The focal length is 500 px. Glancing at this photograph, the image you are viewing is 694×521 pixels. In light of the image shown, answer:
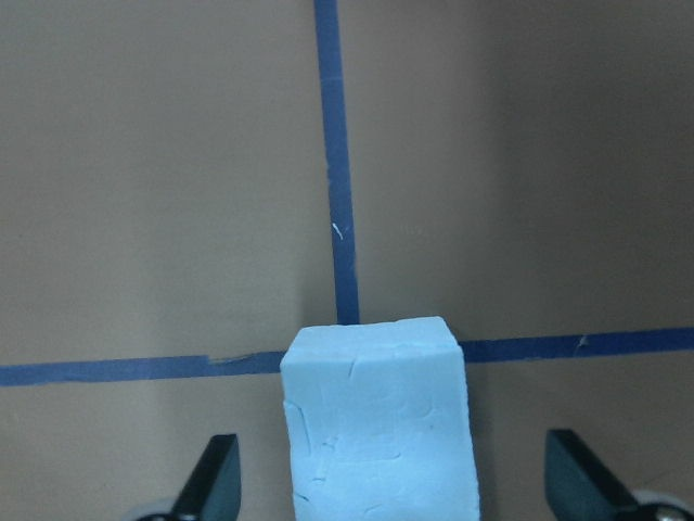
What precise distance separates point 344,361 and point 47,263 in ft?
0.50

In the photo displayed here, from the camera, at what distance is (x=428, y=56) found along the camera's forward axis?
0.21 meters

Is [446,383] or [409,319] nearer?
[446,383]

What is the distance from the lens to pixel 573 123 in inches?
8.35

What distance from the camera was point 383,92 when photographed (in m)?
0.21

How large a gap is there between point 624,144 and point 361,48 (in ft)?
0.39

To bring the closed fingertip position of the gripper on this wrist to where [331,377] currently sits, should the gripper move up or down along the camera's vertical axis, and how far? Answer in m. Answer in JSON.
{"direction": "up", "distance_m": 0.020}

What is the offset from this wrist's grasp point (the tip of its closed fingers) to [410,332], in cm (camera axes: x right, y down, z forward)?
(1.0, -3.1, 2.8)

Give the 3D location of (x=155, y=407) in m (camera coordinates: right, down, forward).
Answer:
(-0.088, 0.066, 0.229)

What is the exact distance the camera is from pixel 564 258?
21.6cm

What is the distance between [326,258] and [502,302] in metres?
0.08

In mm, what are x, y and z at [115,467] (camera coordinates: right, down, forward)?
(-108, 94, 232)

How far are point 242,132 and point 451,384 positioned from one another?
0.14m

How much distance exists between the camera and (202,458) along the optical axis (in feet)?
0.43

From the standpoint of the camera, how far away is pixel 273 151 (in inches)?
8.59

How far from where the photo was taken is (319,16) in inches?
8.40

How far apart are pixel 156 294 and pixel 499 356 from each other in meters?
0.15

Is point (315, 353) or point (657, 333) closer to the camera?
point (315, 353)

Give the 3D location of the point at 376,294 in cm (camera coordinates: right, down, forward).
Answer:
(1.2, 1.4, 22.1)

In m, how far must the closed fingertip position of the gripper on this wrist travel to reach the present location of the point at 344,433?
0.01

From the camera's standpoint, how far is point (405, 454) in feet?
0.53

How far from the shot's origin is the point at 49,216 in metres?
0.23

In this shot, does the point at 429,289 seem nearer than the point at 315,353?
No

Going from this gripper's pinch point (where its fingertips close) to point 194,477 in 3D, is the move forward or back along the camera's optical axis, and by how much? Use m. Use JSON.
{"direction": "back", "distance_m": 0.038}

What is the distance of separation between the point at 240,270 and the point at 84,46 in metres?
0.12
